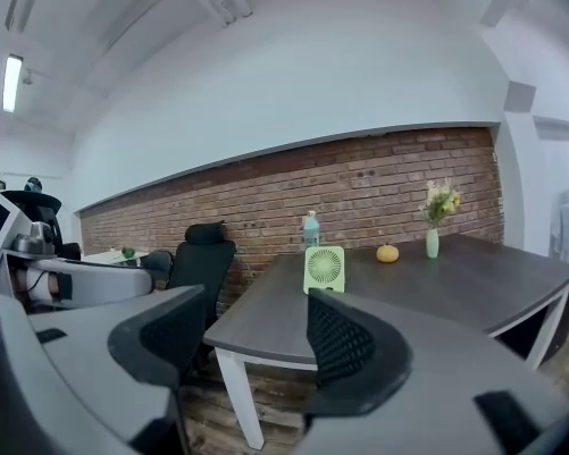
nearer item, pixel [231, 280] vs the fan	The fan
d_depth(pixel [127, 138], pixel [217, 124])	8 in
